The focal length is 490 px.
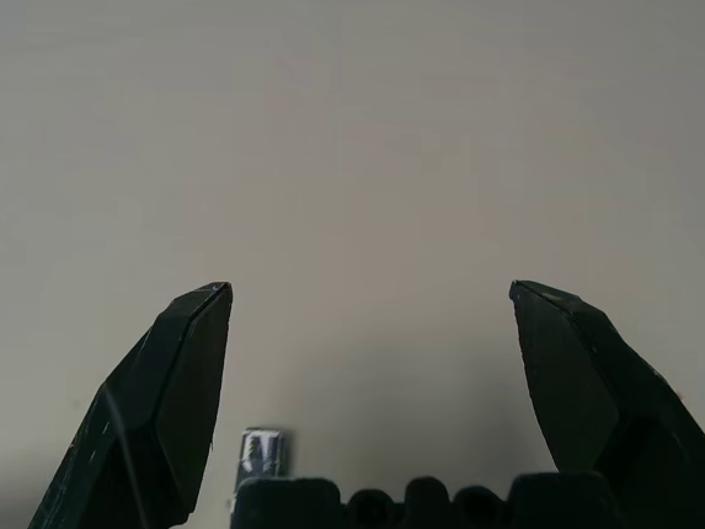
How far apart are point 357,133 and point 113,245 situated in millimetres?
166

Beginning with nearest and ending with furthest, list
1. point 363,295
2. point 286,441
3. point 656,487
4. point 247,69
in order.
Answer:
point 656,487
point 286,441
point 363,295
point 247,69

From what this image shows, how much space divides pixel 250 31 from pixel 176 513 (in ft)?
1.316

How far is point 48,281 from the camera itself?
26.6 cm

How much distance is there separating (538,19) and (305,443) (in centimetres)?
36.0

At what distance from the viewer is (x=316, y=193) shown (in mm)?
291

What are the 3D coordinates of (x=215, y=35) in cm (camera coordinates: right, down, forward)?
(-11.5, -19.3, 40.3)

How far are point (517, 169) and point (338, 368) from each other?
161 mm

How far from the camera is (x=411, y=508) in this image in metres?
0.060

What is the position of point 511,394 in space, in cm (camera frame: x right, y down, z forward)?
(7.0, 5.7, 21.5)

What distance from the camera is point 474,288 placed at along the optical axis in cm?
24.6

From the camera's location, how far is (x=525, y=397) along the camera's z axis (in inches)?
8.39

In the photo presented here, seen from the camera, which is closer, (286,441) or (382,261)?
(286,441)

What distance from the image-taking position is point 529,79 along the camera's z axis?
339mm

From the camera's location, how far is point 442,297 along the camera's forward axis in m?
0.244

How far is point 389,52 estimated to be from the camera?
0.371m

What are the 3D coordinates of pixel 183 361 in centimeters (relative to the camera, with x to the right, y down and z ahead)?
(-3.1, 1.8, 8.8)

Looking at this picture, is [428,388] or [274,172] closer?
[428,388]

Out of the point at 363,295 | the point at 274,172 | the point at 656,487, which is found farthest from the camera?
the point at 274,172

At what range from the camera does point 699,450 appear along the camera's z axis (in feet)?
0.233

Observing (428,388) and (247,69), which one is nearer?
(428,388)

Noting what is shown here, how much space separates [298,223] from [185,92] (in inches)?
6.42
